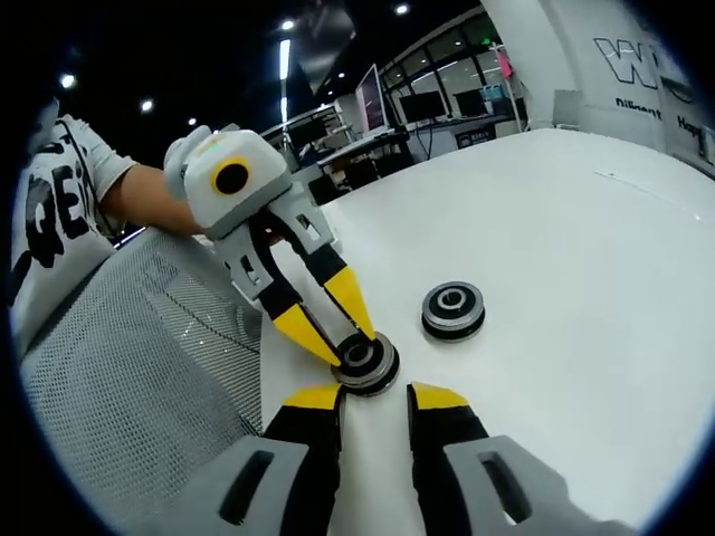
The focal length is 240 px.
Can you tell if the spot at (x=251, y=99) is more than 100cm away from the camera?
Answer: yep
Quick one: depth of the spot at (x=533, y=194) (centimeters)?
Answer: 25.4
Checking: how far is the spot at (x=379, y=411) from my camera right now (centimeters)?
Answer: 12.1
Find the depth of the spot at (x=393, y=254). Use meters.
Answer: 0.258
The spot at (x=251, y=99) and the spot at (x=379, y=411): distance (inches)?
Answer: 180.1
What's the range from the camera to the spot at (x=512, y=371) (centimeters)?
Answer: 10.7
